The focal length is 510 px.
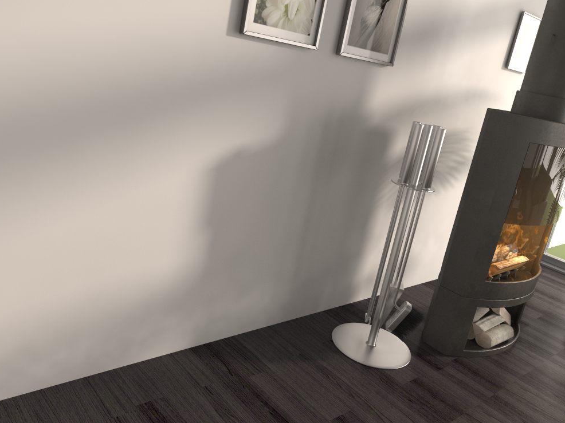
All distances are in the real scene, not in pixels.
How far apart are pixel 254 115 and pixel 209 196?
1.22ft

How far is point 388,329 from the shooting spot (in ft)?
8.01

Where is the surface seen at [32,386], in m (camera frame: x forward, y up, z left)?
(1.82, -0.62, 0.88)

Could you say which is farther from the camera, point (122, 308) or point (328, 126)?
point (328, 126)

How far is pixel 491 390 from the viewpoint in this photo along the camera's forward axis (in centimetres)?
240

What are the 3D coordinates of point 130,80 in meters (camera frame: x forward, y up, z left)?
(1.65, 0.43, 0.50)

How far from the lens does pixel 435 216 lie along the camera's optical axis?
3.30 meters

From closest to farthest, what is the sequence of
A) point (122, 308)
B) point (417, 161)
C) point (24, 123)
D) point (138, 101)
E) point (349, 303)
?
point (24, 123)
point (138, 101)
point (122, 308)
point (417, 161)
point (349, 303)

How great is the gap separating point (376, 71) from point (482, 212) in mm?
845

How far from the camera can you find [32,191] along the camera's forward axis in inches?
62.1

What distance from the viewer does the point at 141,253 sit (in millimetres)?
1920

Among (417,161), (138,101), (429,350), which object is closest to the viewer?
(138,101)

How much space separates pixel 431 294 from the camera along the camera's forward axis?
10.9 feet

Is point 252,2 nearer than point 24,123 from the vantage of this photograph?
No

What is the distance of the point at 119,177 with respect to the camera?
1.75 metres

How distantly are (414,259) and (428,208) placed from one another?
350mm

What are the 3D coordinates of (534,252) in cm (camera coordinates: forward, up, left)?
(304, -24, -150)

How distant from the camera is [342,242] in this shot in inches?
108

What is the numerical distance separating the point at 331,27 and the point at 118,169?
109cm

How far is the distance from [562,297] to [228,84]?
3096mm

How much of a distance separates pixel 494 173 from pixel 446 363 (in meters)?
0.96

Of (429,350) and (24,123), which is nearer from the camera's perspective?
(24,123)

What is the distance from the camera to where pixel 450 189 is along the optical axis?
3301 millimetres
